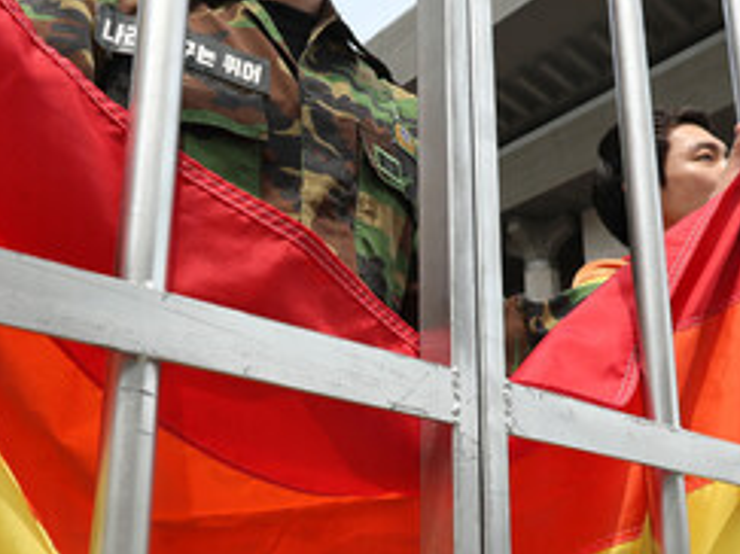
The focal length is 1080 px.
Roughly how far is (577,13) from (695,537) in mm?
4744

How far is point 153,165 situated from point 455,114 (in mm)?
261

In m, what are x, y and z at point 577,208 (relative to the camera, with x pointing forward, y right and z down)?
(6.69, 1.27, -0.41)

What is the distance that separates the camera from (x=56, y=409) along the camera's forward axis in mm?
669

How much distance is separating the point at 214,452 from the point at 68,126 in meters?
0.23

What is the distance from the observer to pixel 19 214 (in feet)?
2.14

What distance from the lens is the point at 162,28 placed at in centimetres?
62

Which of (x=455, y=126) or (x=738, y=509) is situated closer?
(x=455, y=126)

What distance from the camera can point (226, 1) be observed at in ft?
4.31

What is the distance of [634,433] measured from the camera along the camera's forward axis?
2.63ft

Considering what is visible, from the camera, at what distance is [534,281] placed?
266 inches

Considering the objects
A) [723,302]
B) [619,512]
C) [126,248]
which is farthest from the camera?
[723,302]

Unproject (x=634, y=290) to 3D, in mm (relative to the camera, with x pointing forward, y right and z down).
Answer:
(907, 221, 13)

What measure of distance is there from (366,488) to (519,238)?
20.6 feet

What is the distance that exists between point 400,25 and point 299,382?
5520 millimetres

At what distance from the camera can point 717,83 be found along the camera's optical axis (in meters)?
5.46

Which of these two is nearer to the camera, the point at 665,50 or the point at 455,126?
the point at 455,126

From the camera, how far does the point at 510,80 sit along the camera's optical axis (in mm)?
5846

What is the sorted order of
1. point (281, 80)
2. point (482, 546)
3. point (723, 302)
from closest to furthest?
1. point (482, 546)
2. point (723, 302)
3. point (281, 80)

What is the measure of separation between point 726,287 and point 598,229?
220 inches

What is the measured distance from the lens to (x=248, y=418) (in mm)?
711

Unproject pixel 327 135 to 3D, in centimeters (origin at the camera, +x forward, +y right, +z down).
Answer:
(131, -5, -17)

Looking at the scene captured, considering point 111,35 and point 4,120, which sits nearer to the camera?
point 4,120
